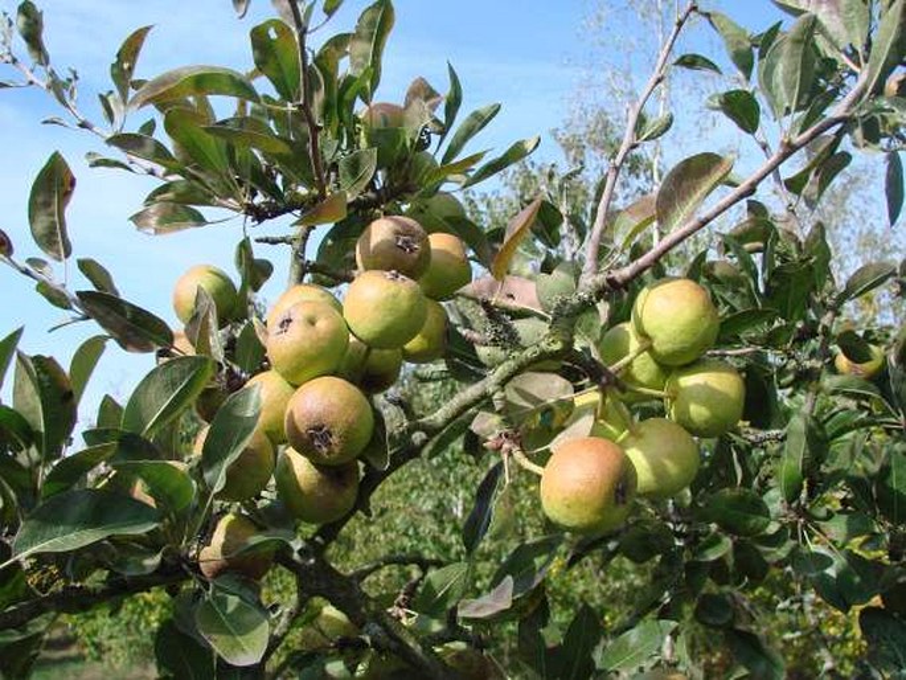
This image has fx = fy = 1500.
Looking at this photo, what's the depth of the leaf at (81, 521)? A rough figure will do. Say it as you would aloud.
Sixty-seven centimetres
I'd like the distance from the camera to the cluster of pear at (329, 372). A rough figure will do. Say it as you would aloud.
Seventy-seven centimetres
Estimate the distance from the camera to the russeted pear at (587, 486). A rough figure will do. Say it as you would aloud.
Seventy-two centimetres
I want to know how far pixel (169, 560) is from the camera. A rough figure will do. Say it as you would aloud.
Seventy-three centimetres
how far is it pixel (169, 560) to the russeted pear at (587, 486)
A rough figure will do. Say it as you would aloud.
Twenty-one centimetres
depth of pixel (175, 121)
A rough figure will do. Say it as you would aloud.
Eighty centimetres
Check whether the distance from the camera to pixel (439, 265) is below 43 centimetres. Reply YES or NO.
NO
Depth estimate for pixel (218, 524), please. A rough figure will do. Say it as you would aloud.
Seventy-seven centimetres
